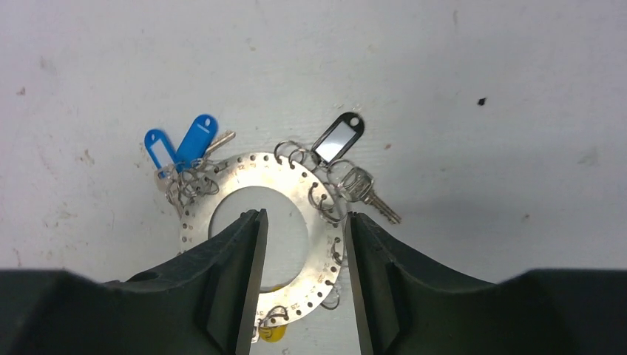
<question>Please tell me the depth of the silver key seen at x=356, y=185 as seen from the camera.</question>
<answer>242mm</answer>
<question>remaining fingertip advance to the blue-tagged key seen at x=203, y=129?</question>
<answer>118mm</answer>
<question>Quick one: lateral offset from the jaws to the silver key seen at x=356, y=185?</question>
<answer>37mm right</answer>
